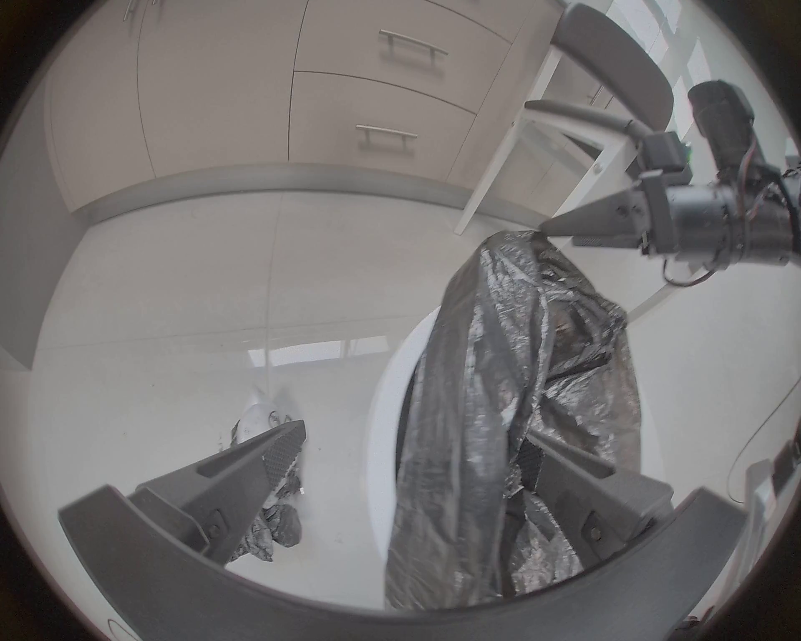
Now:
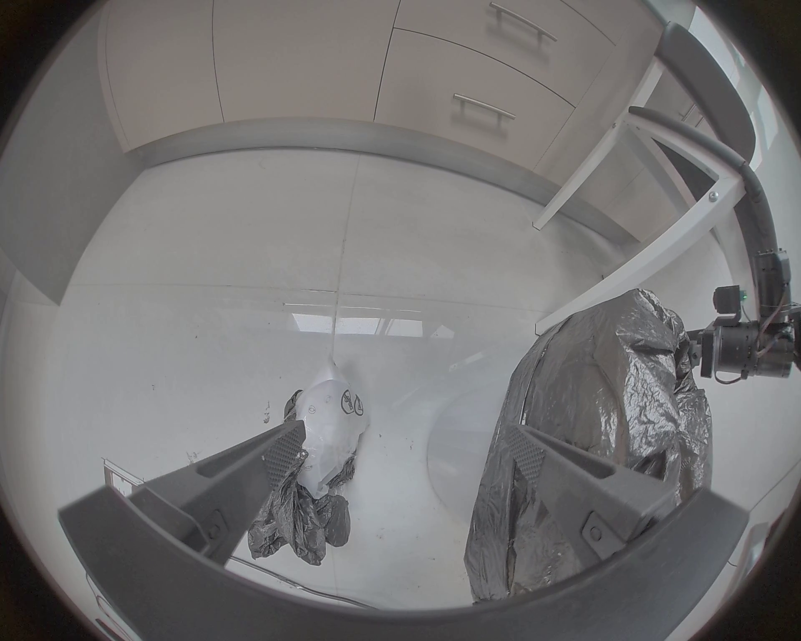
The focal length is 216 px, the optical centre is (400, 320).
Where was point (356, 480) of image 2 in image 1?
[305, 490]
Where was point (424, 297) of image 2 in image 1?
[346, 319]
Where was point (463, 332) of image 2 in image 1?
[386, 344]
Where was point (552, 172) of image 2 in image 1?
[466, 179]
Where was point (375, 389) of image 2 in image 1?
[309, 408]
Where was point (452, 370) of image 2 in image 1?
[379, 380]
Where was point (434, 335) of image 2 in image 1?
[359, 352]
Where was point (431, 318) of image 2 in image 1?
[356, 337]
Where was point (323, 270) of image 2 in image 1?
[253, 309]
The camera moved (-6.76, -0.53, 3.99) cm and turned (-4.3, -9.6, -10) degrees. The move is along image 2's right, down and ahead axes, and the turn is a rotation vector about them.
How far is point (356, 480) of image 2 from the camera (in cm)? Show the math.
Same point in image 1: (305, 490)
Lens distortion: too large to triangulate
Estimated depth ~ 22.3 cm
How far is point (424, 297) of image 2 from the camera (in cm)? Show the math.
Same point in image 1: (346, 319)
Lens distortion: small
With the camera's turn undone = (346, 319) rotated by (4.3, 9.6, 10) degrees = (385, 297)
Disparity in x = 385 - 424 = -39 px
Pixels from centre = 385 - 400 = -15 px
Depth = (focal length * move right - pixels from centre * move ahead) / disparity = (216 * (-6.76) - (-15) * 3.99) / (-39) = (-1460.16 - (-59.85)) / (-39) = -1400.31 / (-39) = 35.9 cm
